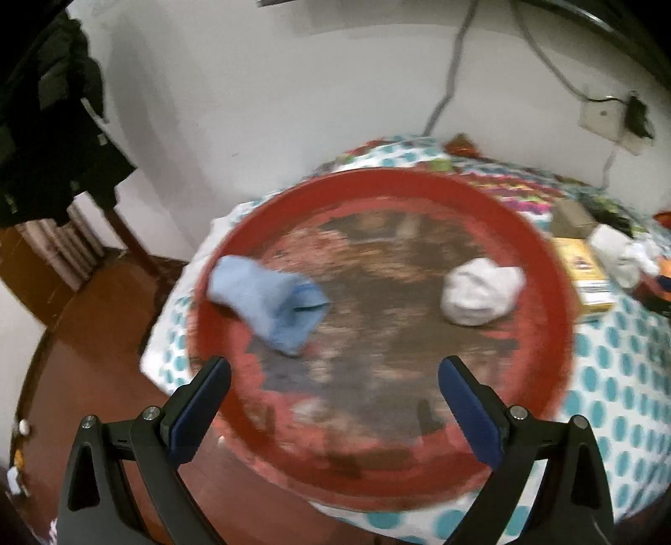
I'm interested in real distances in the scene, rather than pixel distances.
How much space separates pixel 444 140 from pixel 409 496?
48.8cm

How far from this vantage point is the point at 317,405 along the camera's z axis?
6.61 inches

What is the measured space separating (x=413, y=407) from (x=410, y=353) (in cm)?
4.1

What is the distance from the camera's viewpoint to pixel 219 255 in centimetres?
23.4

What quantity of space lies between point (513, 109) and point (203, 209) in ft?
2.93

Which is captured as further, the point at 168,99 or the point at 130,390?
the point at 130,390

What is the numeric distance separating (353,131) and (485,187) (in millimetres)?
268

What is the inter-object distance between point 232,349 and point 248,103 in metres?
0.51

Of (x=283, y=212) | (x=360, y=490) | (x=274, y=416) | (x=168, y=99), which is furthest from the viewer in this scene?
(x=168, y=99)

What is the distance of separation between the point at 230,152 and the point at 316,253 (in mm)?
487

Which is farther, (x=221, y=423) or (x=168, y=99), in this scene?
(x=168, y=99)

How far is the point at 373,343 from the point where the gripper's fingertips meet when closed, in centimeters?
7.0

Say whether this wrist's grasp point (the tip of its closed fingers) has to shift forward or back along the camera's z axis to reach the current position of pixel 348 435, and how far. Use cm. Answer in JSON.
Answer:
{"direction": "forward", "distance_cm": 2.1}

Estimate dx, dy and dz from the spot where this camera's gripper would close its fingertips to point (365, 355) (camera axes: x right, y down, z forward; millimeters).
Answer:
(23, 18, 57)

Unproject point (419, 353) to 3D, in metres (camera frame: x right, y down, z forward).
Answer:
(0.063, 0.051, 0.181)

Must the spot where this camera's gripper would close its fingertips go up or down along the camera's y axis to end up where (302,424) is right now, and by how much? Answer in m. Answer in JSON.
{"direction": "down", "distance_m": 0.063}

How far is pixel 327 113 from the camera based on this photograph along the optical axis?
0.42 meters

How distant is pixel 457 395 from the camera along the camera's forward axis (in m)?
0.09

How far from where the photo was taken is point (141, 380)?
0.90 meters

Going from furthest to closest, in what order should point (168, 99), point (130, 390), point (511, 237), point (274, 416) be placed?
point (130, 390) → point (168, 99) → point (511, 237) → point (274, 416)

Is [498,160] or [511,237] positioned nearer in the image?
[511,237]

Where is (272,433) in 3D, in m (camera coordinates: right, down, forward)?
(-0.043, 0.105, 0.157)

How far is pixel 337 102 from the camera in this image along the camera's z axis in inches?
15.34

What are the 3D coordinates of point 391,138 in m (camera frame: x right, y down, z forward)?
(0.095, -0.243, 0.373)

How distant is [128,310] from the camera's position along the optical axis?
1188 millimetres

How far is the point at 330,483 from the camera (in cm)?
11.5

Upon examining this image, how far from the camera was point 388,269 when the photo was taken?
237 millimetres
